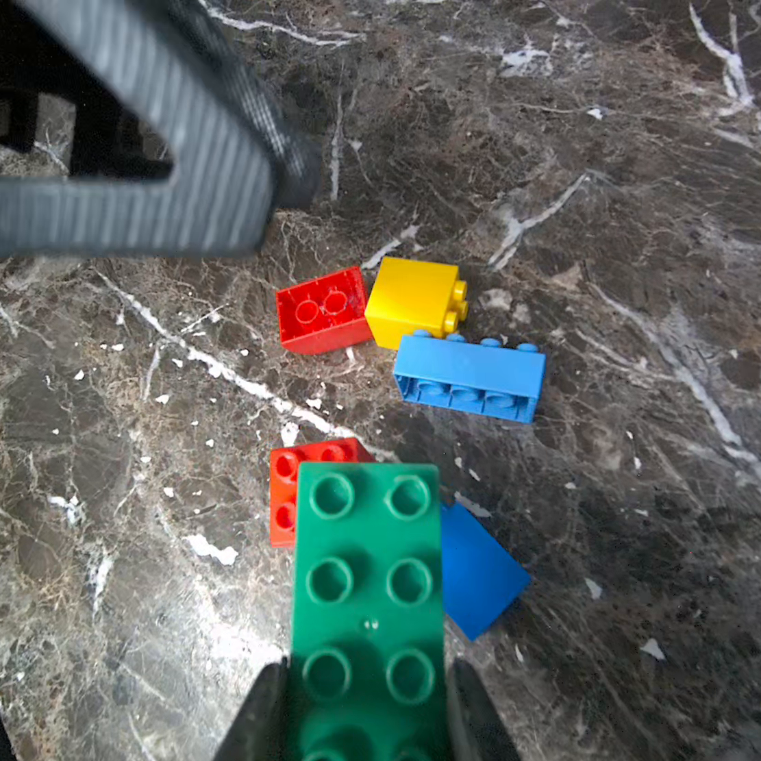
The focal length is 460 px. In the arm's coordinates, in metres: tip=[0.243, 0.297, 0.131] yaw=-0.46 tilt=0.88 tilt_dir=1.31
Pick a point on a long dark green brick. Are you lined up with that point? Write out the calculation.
Long dark green brick: pixel (366, 583)
Spot straight below the gripper: (361, 685)
Gap right in the image ~ 0.004 m
Gap up in the image ~ 0.017 m
Image right, in the arm's axes = (cos(yaw), sin(yaw)) = (cos(-0.46), sin(-0.46)) = (0.896, -0.444)
Image up, in the arm's axes = (-sin(yaw), cos(yaw)) = (0.444, 0.896)
Move = gap right * image right + gap up * image up = 0.004 * (0.896, -0.444) + 0.017 * (0.444, 0.896) = (0.011, 0.013) m
Goal = tip + move = (0.243, 0.297) + (0.011, 0.013) = (0.254, 0.310) m
Distance to move = sqrt(0.011**2 + 0.013**2) = 0.017 m
Lined up (within 0.02 m)? 0.017 < 0.02, so yes
